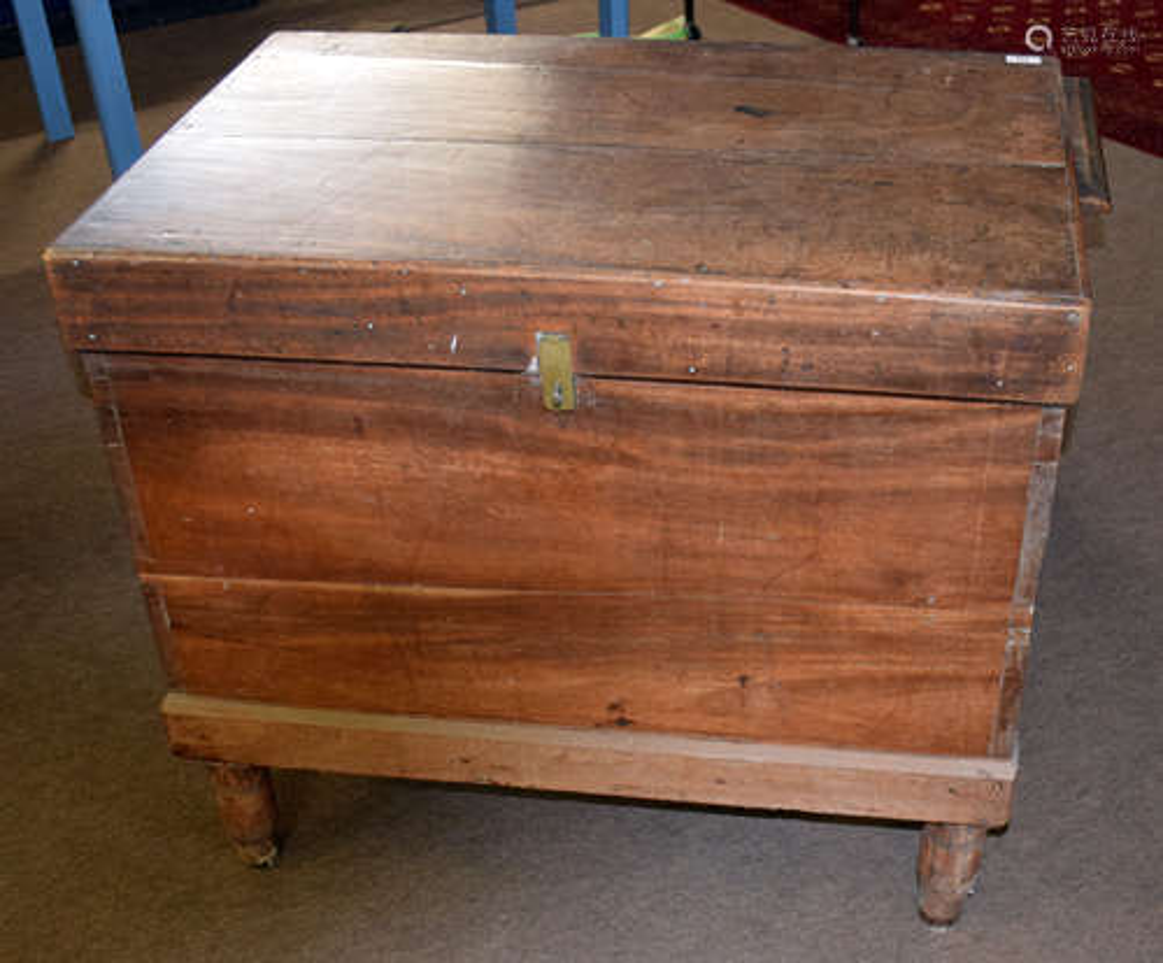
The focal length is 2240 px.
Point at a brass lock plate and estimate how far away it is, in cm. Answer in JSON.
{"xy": [557, 373], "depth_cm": 196.9}
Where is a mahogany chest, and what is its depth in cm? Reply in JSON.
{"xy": [596, 417], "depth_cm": 200.1}
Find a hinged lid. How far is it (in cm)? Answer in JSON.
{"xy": [605, 215], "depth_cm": 203.4}
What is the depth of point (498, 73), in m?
2.373
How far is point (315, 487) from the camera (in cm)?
207.9
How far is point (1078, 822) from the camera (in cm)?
238.7
